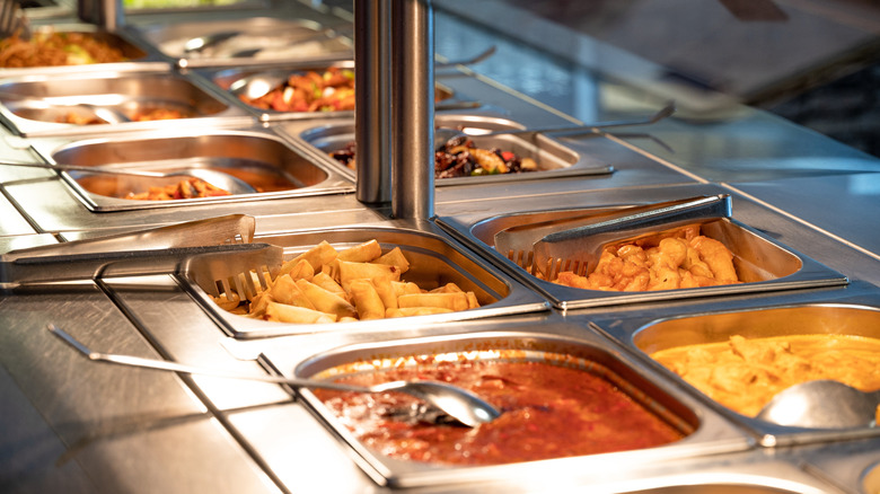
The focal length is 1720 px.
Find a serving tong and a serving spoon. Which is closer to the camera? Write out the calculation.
Serving tong: at (600, 232), depth ≈ 153.3 cm
Serving spoon: at (423, 391), depth ≈ 120.3 cm
Depths: 120.3 < 153.3
Answer: serving spoon
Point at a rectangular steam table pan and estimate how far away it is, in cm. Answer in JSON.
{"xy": [518, 349], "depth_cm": 132.3}
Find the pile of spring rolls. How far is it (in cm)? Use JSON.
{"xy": [348, 288], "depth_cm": 144.2}
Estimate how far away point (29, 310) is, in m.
1.351
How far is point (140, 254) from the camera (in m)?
1.409
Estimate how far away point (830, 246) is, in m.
1.550
